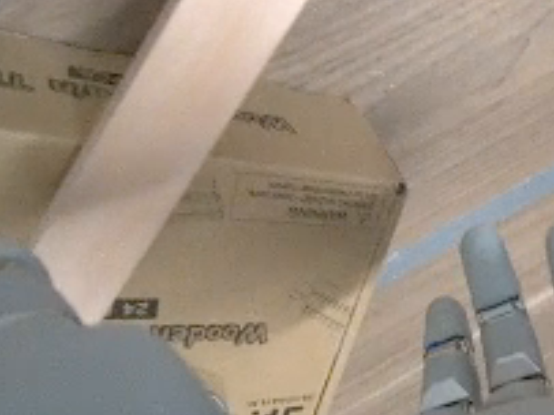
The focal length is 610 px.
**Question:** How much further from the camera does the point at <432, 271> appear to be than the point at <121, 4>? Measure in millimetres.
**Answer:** 115

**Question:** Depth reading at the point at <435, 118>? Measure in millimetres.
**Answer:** 302

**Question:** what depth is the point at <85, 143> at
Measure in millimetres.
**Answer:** 195

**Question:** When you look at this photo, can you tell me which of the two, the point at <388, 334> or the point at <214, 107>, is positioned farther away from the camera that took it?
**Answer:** point at <388, 334>

